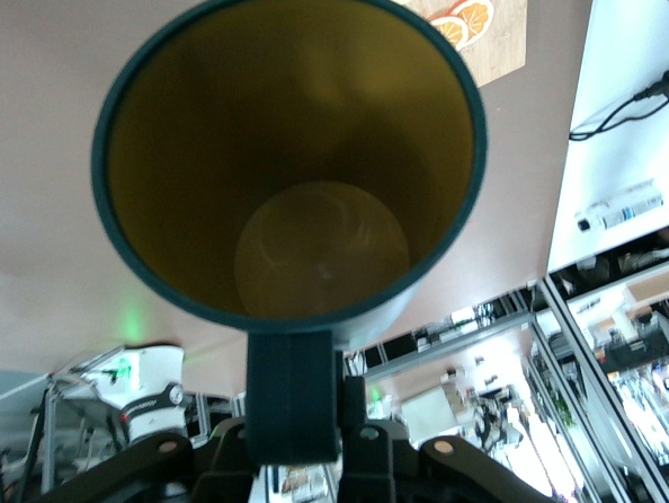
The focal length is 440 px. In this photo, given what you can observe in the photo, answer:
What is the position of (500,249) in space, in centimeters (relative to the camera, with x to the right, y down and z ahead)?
(43.4, -0.4, 112.9)

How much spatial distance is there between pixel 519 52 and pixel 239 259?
0.517 m

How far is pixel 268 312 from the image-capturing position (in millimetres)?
159

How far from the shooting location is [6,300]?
2.277 ft

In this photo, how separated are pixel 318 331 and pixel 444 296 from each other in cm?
128.8

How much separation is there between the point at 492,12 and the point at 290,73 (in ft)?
1.449

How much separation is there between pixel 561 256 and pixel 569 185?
1.596 ft

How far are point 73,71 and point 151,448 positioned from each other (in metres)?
0.420

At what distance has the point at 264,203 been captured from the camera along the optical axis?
16.4 cm

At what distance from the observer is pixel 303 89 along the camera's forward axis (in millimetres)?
124

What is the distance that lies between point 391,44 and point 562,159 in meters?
0.838

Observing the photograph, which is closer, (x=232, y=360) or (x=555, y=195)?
(x=555, y=195)

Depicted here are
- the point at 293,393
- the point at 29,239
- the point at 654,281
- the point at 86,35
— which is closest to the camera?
the point at 293,393

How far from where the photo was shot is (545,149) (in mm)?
766

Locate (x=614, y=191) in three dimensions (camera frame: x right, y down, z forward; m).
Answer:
(0.669, -0.144, 1.020)

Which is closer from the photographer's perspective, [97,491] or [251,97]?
[97,491]

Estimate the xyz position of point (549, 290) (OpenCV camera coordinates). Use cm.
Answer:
(75.1, 13.6, 150.5)

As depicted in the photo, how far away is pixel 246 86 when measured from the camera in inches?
4.73

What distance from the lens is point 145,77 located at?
0.101 metres

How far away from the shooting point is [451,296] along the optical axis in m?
1.350

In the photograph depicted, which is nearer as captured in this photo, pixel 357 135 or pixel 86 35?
pixel 357 135

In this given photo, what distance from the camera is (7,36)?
1.213 ft

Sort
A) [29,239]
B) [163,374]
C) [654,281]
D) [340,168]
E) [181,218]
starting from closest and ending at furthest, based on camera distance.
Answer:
[181,218]
[340,168]
[29,239]
[163,374]
[654,281]
